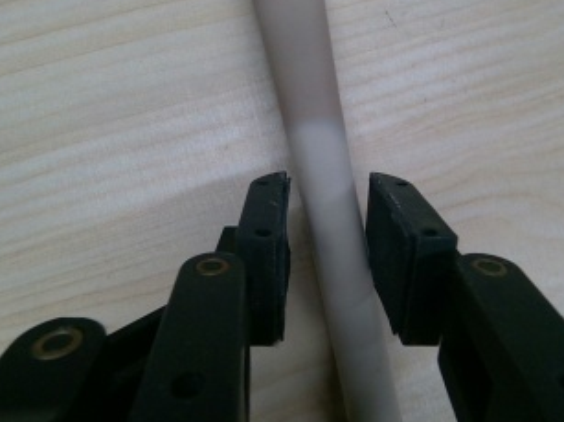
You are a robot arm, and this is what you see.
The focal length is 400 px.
Between the skimmer handle located at column 326, row 171 and the spot at column 509, row 26, the lens is nearest to the skimmer handle located at column 326, row 171.
Of the pair the spot at column 19, row 287 and the spot at column 221, row 320, the one farther out is the spot at column 19, row 287.
From the camera's viewpoint, the closer of the spot at column 395, row 199 and the spot at column 526, row 66 is the spot at column 395, row 199.
The spot at column 375, row 10 is at a depth of 129 mm.
The real-world distance between the skimmer handle located at column 326, row 171 and the spot at column 221, row 320 is approximately 48 mm.
From the viewpoint of this photo, the spot at column 252, row 140 is 124 mm away.
The spot at column 19, row 287 lies at a distance from the spot at column 526, row 66 of about 171 mm.
